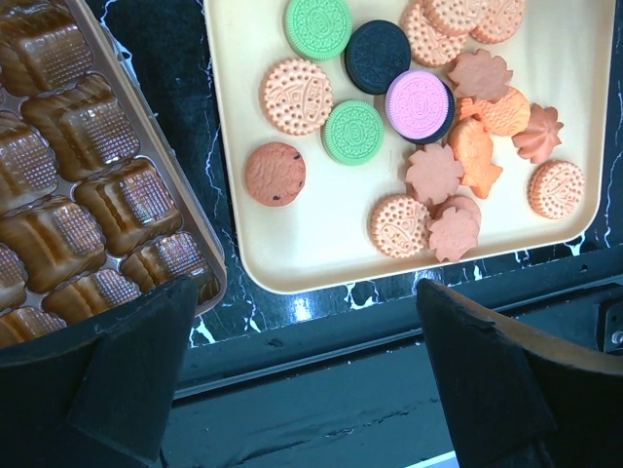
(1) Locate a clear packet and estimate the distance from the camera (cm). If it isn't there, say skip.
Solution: skip
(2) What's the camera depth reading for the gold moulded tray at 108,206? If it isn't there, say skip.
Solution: 19.8 centimeters
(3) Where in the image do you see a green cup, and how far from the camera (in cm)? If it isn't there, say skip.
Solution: skip
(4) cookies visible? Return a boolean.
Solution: true
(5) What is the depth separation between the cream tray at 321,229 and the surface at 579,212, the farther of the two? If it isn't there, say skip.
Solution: 4.9 centimeters
